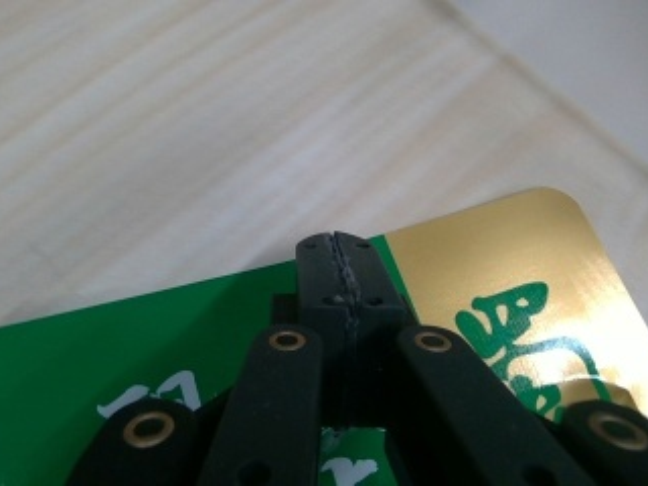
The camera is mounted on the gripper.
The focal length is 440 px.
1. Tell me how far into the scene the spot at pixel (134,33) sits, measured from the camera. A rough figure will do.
About 13 cm.
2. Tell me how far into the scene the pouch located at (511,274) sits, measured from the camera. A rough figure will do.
About 12 cm.
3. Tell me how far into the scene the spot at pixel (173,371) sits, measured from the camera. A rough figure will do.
About 10 cm.
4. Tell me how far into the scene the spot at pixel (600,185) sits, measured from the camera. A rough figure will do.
About 14 cm.
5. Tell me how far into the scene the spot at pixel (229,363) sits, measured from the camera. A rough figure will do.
About 10 cm.
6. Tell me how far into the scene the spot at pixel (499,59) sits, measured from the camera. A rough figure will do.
About 15 cm.
